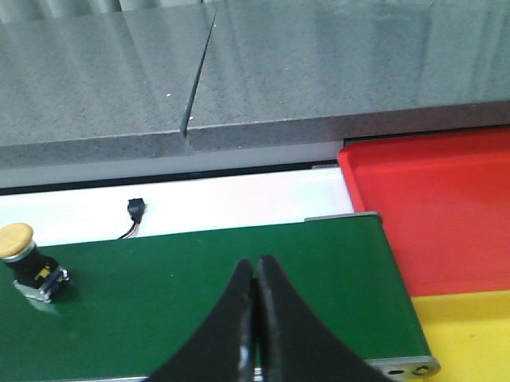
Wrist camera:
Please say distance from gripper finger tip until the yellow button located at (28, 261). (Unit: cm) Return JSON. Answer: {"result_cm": 29.9}
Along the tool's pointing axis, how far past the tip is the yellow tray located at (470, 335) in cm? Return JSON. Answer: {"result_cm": 20.0}
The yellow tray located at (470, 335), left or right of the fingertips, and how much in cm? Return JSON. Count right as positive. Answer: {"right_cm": 19.9}
